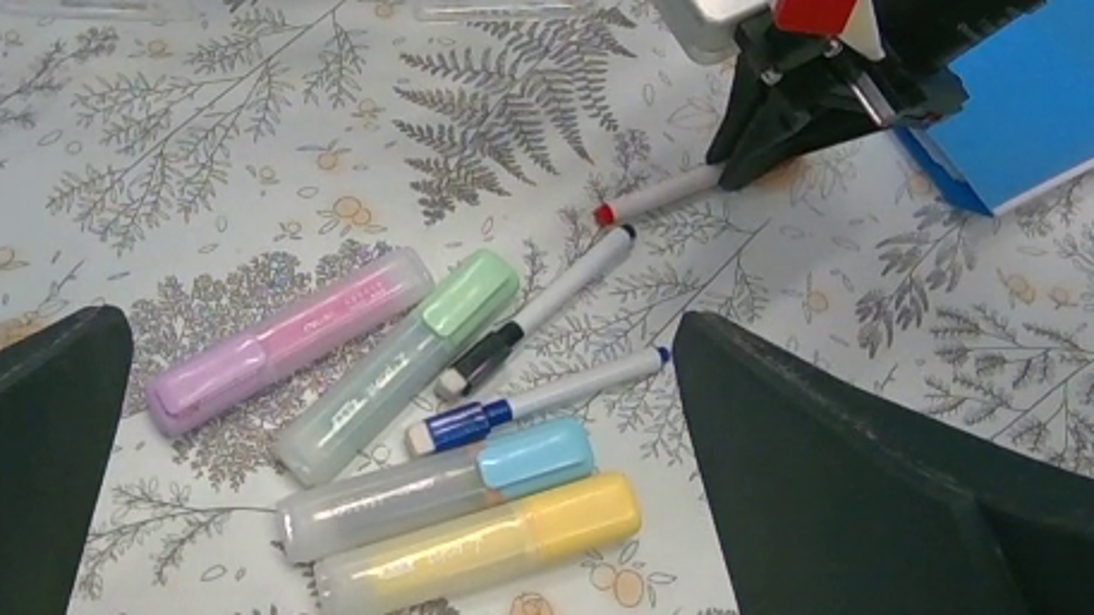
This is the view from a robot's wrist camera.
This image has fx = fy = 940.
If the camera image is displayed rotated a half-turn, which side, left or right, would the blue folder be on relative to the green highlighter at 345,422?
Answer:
Left.
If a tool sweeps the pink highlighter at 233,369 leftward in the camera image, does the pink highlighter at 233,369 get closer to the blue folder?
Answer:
No.
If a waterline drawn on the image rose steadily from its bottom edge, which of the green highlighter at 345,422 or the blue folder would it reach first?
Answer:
The green highlighter.
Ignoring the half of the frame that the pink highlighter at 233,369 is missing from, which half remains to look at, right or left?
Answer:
Left.
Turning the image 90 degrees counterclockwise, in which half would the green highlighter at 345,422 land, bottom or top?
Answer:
Bottom.
